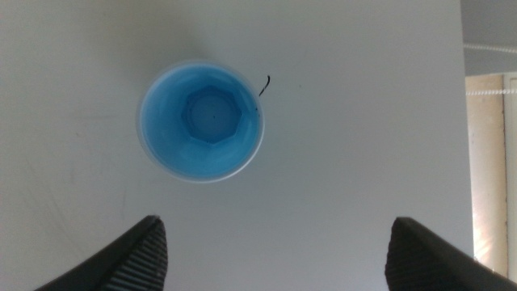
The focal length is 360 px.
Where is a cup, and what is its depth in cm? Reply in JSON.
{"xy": [202, 121], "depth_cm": 29.1}
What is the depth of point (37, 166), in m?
0.289
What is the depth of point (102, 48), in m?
0.281
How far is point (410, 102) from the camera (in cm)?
30.2
